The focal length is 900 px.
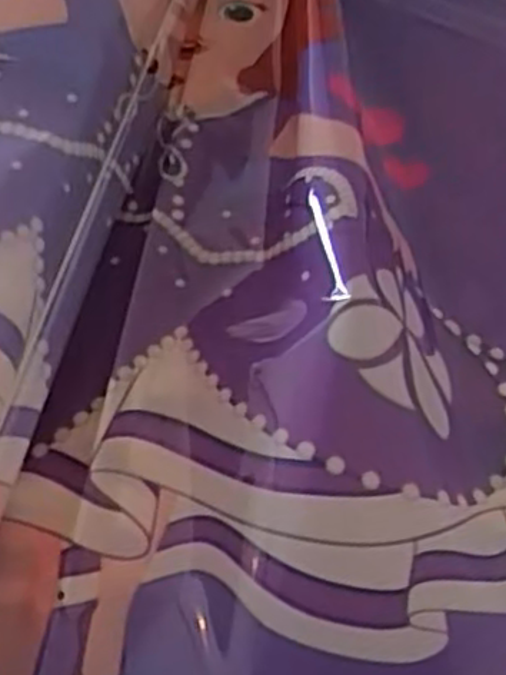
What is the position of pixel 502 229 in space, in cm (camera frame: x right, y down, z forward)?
(11.1, -4.8, 39.7)

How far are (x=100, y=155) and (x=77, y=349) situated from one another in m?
0.081

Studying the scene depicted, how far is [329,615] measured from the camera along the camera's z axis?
288 millimetres

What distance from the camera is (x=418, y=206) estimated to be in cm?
40.1

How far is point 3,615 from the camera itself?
308mm

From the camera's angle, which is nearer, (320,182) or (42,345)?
(42,345)

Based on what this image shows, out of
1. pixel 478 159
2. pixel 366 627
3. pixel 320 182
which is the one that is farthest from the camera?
pixel 478 159

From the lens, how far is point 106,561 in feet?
1.018

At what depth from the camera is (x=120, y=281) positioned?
1.217 feet

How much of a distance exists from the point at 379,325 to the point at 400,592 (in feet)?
0.310

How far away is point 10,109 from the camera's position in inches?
13.72

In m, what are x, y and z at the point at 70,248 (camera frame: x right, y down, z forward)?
(-0.069, -0.034, 0.345)

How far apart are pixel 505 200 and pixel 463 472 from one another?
0.457 ft

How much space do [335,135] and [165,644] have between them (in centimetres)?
20.7

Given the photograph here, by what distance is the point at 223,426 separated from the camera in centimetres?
32.9

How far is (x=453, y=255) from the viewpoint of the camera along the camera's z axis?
390mm

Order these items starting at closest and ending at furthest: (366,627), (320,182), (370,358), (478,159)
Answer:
(366,627) → (370,358) → (320,182) → (478,159)

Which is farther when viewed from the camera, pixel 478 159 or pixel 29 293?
pixel 478 159

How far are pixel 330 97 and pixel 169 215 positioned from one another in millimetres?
87

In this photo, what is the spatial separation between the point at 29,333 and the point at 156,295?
0.210 feet

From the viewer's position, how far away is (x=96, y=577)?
12.08 inches

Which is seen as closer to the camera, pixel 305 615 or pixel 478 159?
pixel 305 615

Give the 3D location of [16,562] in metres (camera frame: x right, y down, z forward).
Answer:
(-0.083, 0.079, 0.318)
